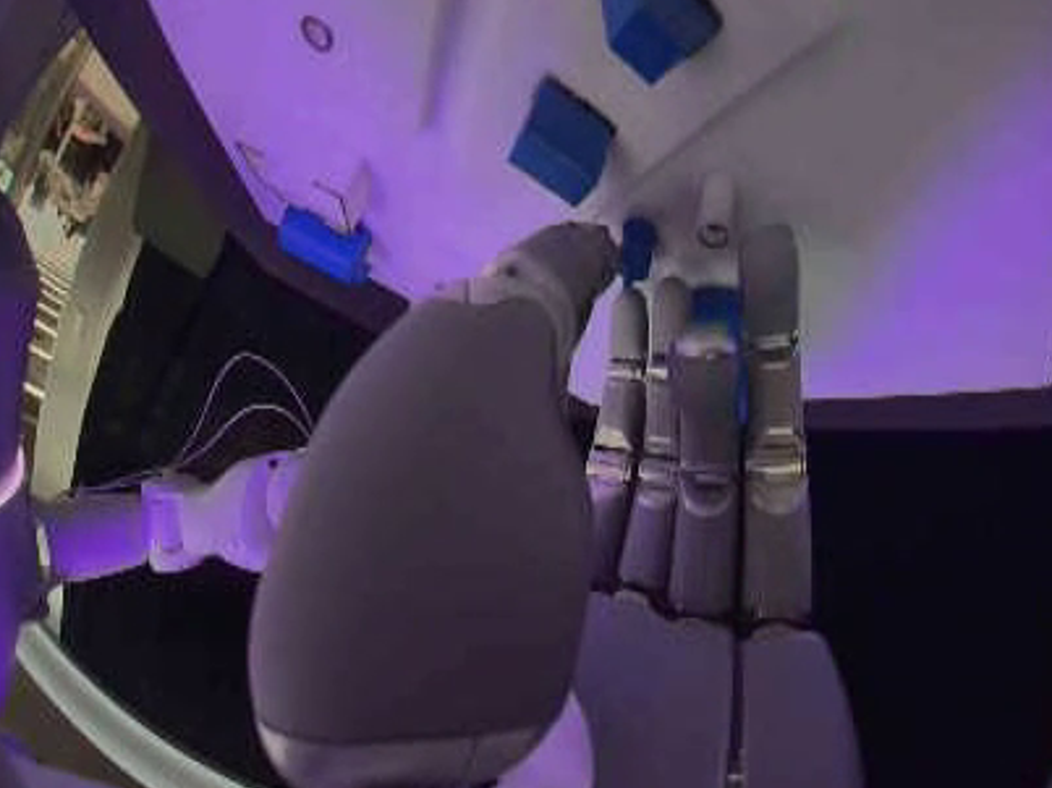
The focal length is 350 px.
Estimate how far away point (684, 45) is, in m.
0.048
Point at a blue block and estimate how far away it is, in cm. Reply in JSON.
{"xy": [563, 145], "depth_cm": 7.7}
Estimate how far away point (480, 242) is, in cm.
17.3
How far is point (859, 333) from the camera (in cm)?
11.1
